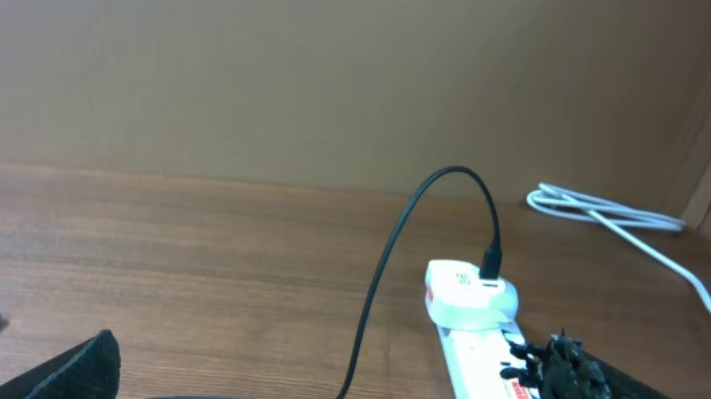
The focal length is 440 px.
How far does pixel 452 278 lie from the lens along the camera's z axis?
354 mm

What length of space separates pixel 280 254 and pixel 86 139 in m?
0.352

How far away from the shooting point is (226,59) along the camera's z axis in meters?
0.552

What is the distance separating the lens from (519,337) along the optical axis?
0.349 meters

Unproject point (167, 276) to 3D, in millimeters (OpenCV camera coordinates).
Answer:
(-179, 73, 405)

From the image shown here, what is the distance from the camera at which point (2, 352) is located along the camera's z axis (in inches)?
11.87

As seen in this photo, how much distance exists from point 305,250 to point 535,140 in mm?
363

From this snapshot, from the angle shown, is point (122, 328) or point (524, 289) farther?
point (524, 289)

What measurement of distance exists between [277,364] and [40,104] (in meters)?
0.506

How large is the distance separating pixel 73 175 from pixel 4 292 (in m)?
0.263

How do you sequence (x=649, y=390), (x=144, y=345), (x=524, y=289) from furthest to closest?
(x=524, y=289), (x=144, y=345), (x=649, y=390)

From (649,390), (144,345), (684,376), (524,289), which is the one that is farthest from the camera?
(524,289)

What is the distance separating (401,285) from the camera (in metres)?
0.436

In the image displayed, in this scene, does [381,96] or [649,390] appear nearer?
[649,390]

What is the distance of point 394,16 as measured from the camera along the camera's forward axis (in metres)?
0.540

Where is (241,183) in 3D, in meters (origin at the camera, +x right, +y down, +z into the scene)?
(-0.162, -0.023, 0.610)

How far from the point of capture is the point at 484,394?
0.293 metres

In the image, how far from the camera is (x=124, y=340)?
327 mm

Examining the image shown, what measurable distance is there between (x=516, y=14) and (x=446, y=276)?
0.369m

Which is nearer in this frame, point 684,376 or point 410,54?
point 684,376

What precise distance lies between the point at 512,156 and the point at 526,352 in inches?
13.82

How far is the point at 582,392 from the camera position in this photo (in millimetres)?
82

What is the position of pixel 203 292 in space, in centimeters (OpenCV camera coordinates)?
(-13.9, 8.5, 39.1)
